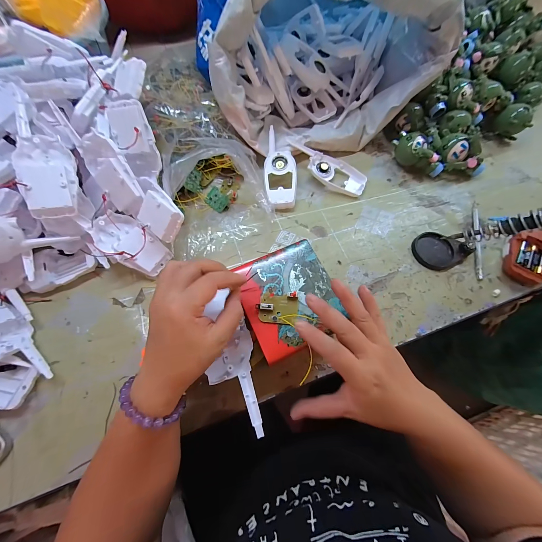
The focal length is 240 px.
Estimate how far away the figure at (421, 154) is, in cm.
46.3
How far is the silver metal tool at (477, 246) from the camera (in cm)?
41.8
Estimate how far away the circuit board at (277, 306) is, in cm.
26.6
